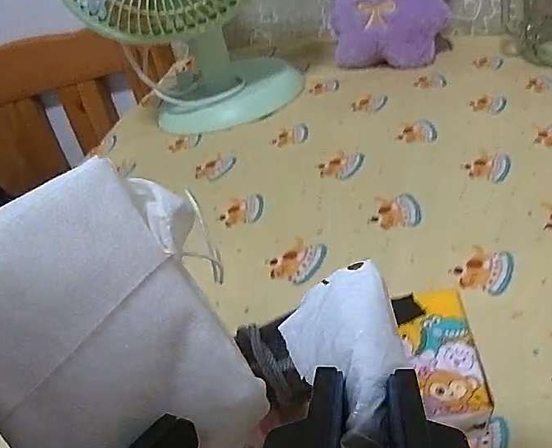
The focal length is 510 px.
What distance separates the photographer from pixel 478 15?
58.9 cm

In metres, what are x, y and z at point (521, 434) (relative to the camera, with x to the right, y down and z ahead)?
(0.107, 0.094, 0.192)

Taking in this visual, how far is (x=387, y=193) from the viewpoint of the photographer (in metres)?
0.361

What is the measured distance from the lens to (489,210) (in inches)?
12.54

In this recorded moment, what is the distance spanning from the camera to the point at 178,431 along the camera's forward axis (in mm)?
117

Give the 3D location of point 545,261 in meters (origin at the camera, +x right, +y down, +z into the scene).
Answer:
(0.159, 0.021, 0.269)

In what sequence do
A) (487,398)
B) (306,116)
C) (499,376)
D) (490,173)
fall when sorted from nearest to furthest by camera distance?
(487,398) → (499,376) → (490,173) → (306,116)

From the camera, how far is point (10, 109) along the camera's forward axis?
2.811 feet

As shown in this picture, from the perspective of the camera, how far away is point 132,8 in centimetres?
40.6

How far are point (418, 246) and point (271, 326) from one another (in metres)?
0.130

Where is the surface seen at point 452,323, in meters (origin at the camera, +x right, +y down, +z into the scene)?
(0.082, 0.047, 0.224)

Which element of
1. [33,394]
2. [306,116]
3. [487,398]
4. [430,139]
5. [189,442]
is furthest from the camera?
[306,116]

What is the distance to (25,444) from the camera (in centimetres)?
9.7

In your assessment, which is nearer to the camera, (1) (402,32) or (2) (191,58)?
(1) (402,32)

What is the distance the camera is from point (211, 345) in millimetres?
132

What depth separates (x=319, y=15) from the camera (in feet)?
2.150

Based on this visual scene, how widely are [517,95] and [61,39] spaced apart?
0.683 meters

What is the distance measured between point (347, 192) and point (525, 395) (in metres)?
0.206

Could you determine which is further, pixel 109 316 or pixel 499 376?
pixel 499 376

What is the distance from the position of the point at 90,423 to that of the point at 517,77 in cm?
51.8

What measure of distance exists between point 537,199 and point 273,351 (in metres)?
0.221

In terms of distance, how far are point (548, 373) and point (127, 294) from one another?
0.653 ft

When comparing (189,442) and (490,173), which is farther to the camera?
(490,173)
